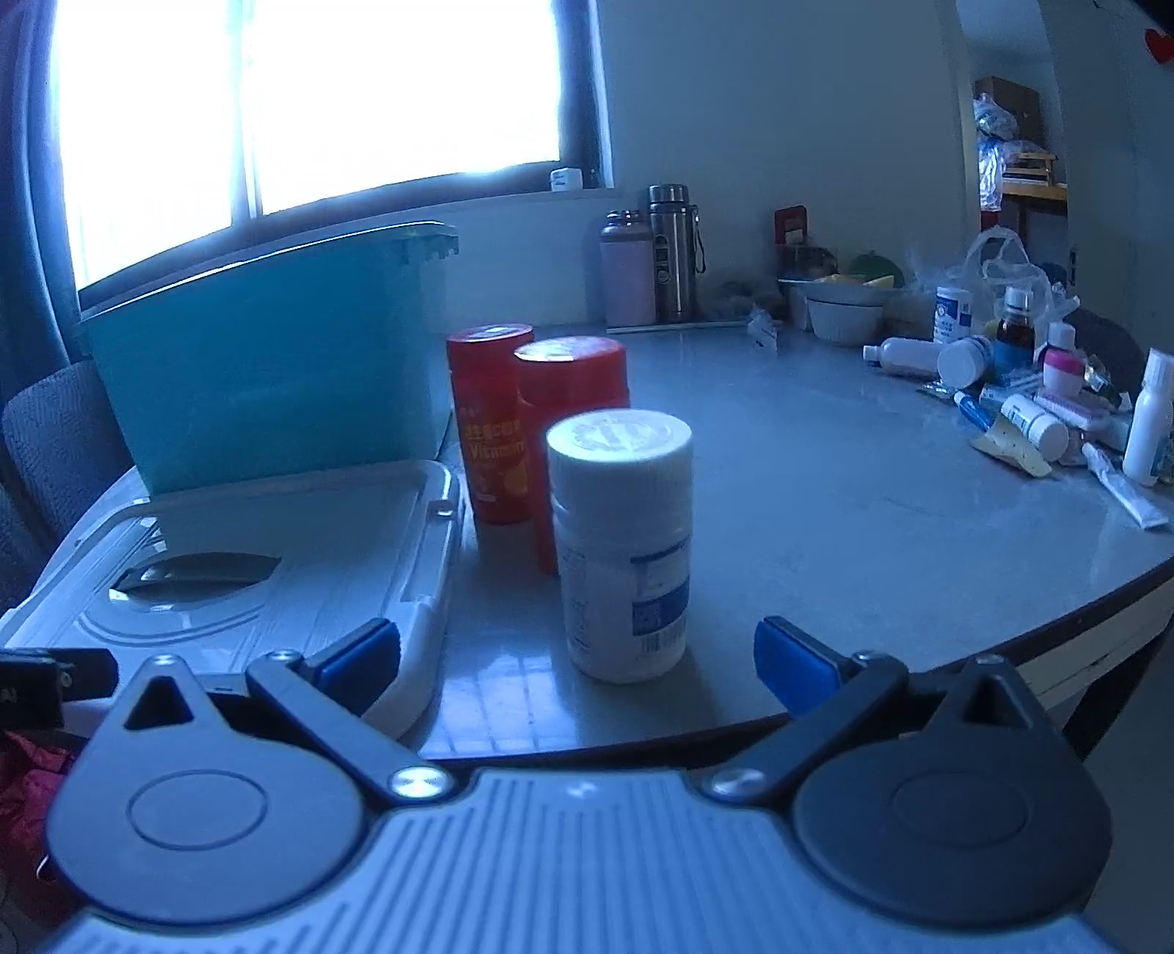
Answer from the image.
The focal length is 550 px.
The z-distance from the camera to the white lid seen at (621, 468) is 0.155 meters.
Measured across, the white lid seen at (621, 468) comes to 0.043 meters.
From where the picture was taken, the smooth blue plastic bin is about 0.315 meters away.
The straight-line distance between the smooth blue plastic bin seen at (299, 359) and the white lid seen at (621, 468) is 0.266 meters.
